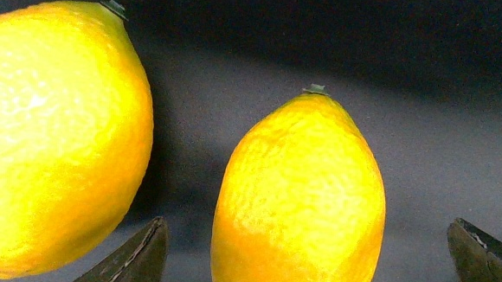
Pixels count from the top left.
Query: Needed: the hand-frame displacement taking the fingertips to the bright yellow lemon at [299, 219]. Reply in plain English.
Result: The end effector reaches the bright yellow lemon at [299, 219] with its fingertips after moving 0.2 centimetres left, 0.8 centimetres up and 0.5 centimetres back.
